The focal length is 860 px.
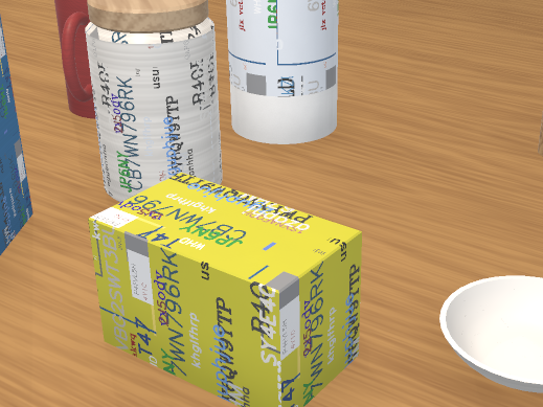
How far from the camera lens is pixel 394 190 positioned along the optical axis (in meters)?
0.60

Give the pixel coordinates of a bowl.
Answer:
[534, 333]

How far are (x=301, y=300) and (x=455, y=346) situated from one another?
85mm

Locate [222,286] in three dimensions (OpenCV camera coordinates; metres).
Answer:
(-0.021, 0.036, 0.378)

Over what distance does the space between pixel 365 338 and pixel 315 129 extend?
0.27 meters

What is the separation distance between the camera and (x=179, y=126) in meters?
0.56

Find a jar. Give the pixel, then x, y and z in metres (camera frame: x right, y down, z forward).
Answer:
[154, 85], at (-0.072, -0.073, 0.539)

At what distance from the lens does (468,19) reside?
1.02 metres

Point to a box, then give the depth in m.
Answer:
(229, 292), 0.376 m

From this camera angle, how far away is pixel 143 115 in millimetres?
548

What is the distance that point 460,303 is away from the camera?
444 millimetres

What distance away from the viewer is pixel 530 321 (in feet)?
1.47

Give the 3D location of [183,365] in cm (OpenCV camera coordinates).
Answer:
(-4.2, 7.8, 41.8)

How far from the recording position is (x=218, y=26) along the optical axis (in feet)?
3.26

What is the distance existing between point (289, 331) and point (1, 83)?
26.3cm

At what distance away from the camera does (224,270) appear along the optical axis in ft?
1.23
